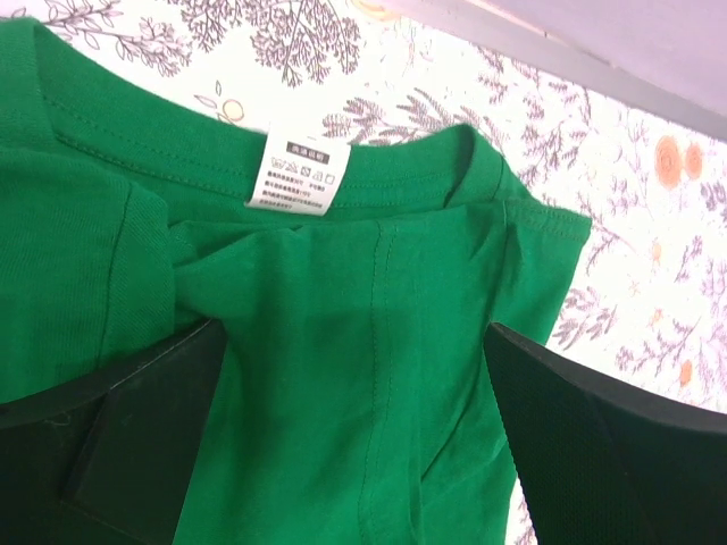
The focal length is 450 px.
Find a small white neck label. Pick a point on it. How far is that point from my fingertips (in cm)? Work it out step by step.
Where the fingertips would meet: pixel (350, 330), depth ≈ 14.9 cm
Small white neck label: pixel (301, 173), depth ≈ 15.6 cm
Forward = object depth − fingertip depth = 15.6 − 14.9 = 0.7 cm
Right of the fingertips ≈ -1.7 cm
Down from the fingertips ≈ -5.4 cm
Straight-line distance = √(forward² + right² + down²) = √(0.7² + (-1.7)² + (-5.4)²) = 5.7 cm
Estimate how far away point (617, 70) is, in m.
0.277
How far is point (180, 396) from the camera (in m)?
0.115
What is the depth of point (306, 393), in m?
0.153
